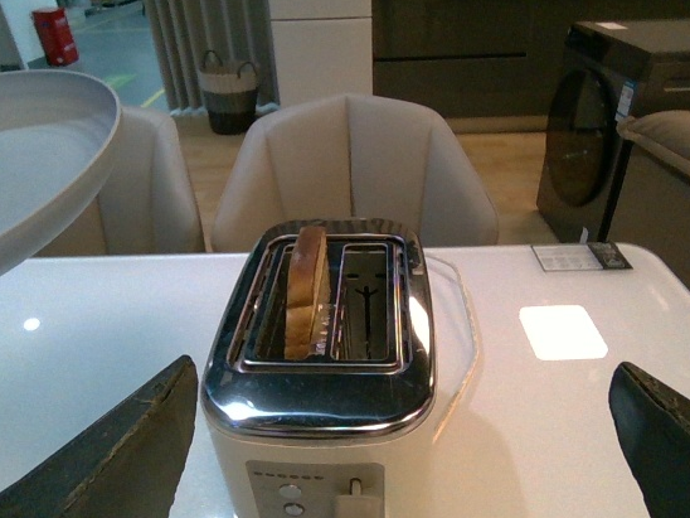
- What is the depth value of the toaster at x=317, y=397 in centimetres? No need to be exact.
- 30 centimeters
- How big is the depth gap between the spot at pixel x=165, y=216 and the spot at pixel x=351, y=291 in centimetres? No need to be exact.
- 45 centimeters
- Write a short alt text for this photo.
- A slice of bread stands in one slot of a shiny-topped toaster on a white table, with padded chairs behind it.
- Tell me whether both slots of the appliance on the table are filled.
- No, one of the two slots is empty.
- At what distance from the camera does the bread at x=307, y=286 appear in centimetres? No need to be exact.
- 35 centimeters
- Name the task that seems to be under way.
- Toasting bread
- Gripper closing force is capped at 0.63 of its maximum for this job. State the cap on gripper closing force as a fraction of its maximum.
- 0.63 of maximum
